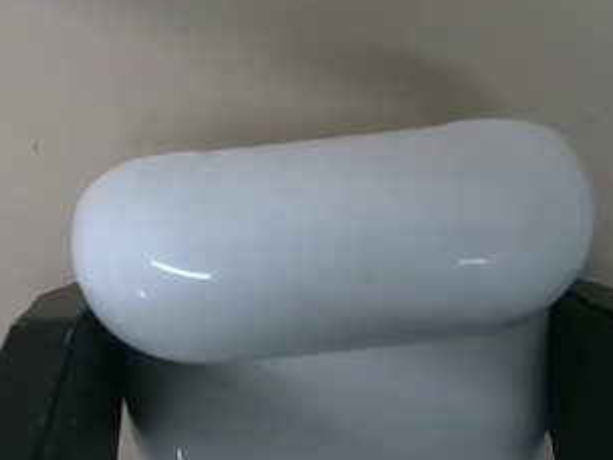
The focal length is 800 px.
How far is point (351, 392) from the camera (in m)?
0.087
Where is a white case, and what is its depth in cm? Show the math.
Position in the image: (335, 313)
Endpoints: (126, 356), (549, 310)
Span in the image = √((549 − 126)² + (356 − 310)²) = 425 px
True span ≈ 4.5 cm
Distance from the camera = focal length × true span / span in the image = 800 × 4.5 / 425 = 8.5 cm
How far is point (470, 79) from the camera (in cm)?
9.4
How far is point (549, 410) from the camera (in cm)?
9.3
